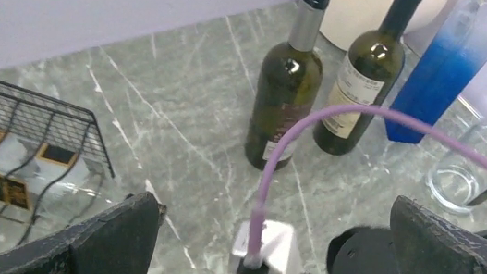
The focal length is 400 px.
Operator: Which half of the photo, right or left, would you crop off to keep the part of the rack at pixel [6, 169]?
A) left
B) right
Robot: B)
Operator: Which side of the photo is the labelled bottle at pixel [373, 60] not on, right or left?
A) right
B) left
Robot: B)
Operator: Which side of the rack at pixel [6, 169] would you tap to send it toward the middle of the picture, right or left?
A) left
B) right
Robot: A)
